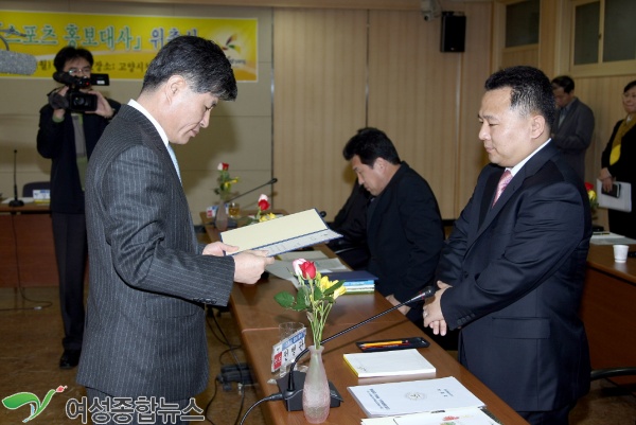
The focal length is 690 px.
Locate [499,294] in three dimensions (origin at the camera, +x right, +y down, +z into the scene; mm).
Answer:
(528, 237, 2010)

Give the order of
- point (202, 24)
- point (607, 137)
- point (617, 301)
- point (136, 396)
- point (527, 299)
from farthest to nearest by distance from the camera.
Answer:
point (202, 24)
point (607, 137)
point (617, 301)
point (527, 299)
point (136, 396)

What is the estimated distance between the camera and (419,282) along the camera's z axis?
3.15 meters

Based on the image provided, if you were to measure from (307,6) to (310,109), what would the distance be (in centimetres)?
115

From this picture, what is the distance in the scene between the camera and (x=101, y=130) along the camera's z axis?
4.05 meters

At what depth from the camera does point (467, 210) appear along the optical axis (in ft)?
8.34

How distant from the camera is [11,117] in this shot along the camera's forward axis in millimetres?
7441

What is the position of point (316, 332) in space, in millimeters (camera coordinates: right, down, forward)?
(-4, 306, 1767)

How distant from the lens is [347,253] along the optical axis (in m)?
4.33

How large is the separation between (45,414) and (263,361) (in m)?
1.96

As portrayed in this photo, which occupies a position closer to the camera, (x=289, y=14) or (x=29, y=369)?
(x=29, y=369)

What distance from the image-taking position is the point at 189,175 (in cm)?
783

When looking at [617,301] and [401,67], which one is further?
[401,67]

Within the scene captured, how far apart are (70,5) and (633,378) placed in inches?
258

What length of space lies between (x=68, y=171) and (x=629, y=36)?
495 centimetres

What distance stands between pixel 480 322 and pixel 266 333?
0.72m

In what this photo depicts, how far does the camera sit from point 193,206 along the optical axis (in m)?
7.84

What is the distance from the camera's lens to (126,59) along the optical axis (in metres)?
7.57

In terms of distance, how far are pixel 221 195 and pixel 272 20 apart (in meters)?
3.83

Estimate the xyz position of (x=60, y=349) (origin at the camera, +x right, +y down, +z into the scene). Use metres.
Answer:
(-1.67, 0.89, 4.49)

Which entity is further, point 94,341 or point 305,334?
point 305,334

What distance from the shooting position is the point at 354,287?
289cm

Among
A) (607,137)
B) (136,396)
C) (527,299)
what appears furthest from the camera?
(607,137)
